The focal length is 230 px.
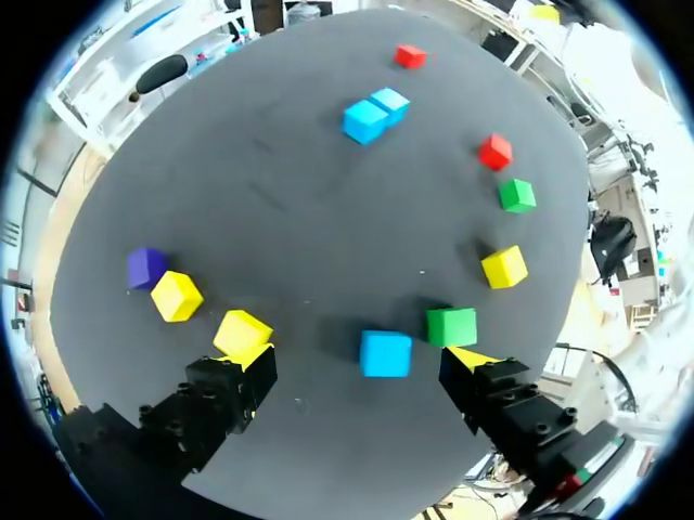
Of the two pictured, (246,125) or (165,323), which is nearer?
(165,323)

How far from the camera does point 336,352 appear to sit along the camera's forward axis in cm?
17.1

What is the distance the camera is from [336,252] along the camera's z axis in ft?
0.603

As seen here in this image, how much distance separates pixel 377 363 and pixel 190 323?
161 mm

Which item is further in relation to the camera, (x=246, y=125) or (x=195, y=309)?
(x=246, y=125)

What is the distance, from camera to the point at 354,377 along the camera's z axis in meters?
0.169

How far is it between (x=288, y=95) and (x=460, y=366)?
30.1 cm

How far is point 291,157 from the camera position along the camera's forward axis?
19.3 cm

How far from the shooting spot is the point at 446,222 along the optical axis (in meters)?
0.202

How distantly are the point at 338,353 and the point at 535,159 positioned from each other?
381mm

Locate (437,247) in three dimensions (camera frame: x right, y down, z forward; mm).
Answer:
(72, -16, 196)

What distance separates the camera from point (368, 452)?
0.157 meters

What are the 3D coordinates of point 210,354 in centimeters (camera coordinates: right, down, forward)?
(-12.5, 7.7, 15.5)

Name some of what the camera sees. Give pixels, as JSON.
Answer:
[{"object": "purple cube", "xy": [146, 268]}]

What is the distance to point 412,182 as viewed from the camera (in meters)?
0.204

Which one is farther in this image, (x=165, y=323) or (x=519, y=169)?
(x=519, y=169)

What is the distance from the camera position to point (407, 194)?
201 millimetres

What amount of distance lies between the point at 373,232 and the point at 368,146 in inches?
3.59
